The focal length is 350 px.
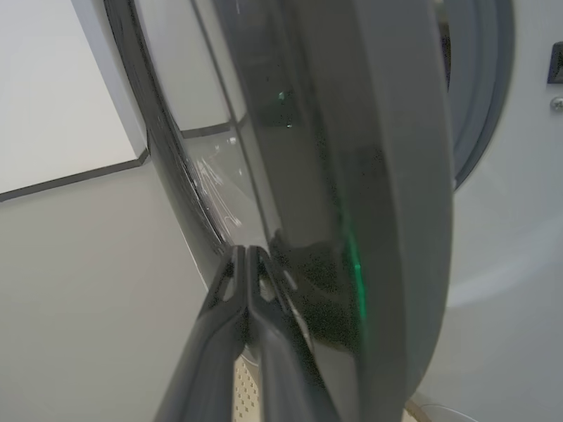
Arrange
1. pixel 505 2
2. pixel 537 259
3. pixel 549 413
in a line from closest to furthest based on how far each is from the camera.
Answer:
pixel 505 2, pixel 537 259, pixel 549 413

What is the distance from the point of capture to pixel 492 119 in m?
0.214

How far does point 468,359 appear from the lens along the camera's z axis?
0.997 feet

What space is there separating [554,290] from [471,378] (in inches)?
4.99

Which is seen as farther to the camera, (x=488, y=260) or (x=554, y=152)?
(x=488, y=260)

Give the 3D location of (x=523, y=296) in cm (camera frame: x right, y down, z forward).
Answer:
(15.7, 5.5, 24.3)

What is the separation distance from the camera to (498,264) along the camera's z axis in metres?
0.247

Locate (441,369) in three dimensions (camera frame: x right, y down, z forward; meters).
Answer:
(0.143, 0.143, 0.332)

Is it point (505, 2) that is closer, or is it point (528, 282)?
point (505, 2)

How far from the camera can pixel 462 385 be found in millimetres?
325

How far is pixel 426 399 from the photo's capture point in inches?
14.52

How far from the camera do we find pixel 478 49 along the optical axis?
19.9 centimetres

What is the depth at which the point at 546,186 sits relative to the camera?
21.0cm

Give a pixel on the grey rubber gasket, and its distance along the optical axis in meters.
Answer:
(479,86), 0.209 meters

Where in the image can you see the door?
[348, 157]

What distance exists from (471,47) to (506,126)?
50mm

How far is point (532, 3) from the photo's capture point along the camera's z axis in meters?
0.174

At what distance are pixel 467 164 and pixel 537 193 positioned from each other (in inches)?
1.59

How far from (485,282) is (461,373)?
0.109m
